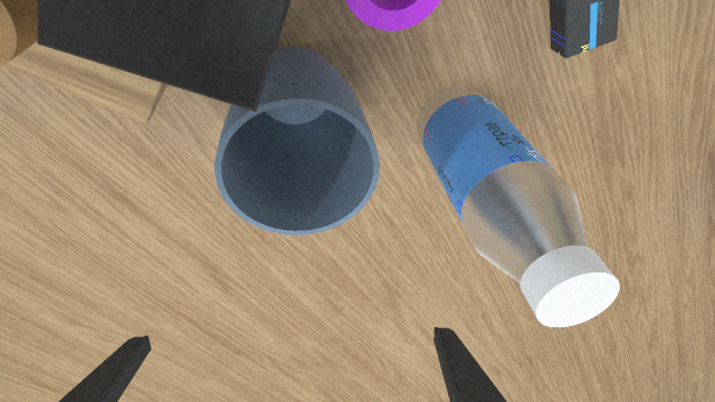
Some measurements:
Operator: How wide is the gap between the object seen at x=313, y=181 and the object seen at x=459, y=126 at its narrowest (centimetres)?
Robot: 4.3
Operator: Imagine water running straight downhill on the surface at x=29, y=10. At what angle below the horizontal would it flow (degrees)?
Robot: 90
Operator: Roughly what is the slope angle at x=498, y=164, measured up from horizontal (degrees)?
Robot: 89
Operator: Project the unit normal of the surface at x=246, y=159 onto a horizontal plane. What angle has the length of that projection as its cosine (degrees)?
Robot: 4
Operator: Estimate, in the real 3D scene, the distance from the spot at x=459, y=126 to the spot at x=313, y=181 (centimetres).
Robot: 7.8
